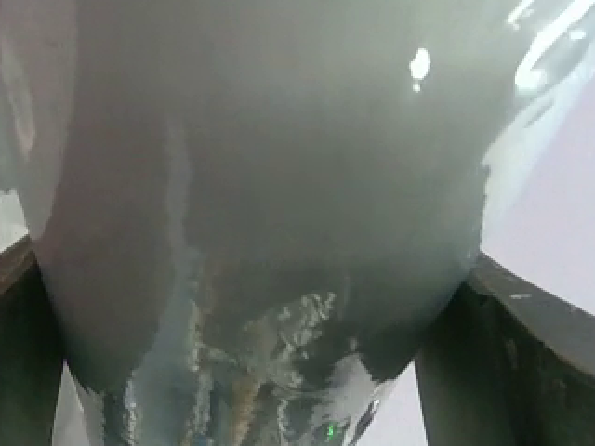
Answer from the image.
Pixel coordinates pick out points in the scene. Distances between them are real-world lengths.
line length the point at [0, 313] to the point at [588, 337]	7.8 cm
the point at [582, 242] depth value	78.9 cm
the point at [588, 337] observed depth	9.2 cm
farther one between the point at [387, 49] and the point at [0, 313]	the point at [0, 313]
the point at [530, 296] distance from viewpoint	10.7 cm
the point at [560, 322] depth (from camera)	9.7 cm
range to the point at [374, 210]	8.0 cm
